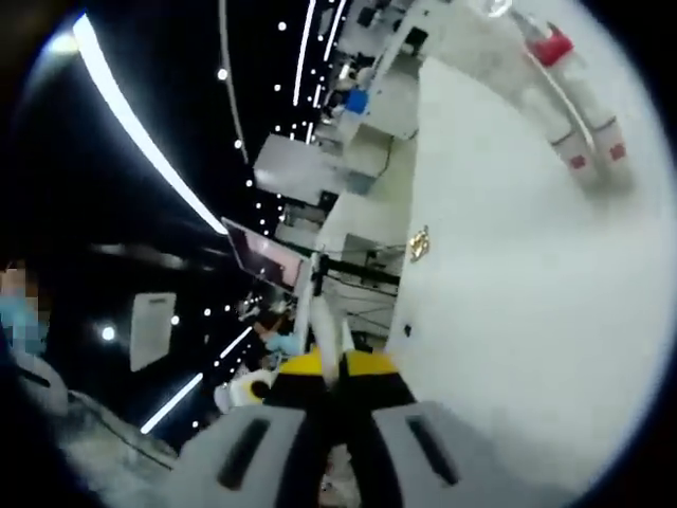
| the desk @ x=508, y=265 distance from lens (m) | 0.20 |
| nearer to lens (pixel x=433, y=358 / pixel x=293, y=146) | pixel x=433, y=358 |
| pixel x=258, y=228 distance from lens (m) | 5.49 |
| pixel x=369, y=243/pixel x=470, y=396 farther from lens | pixel x=369, y=243 |
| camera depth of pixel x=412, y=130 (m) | 2.37 |
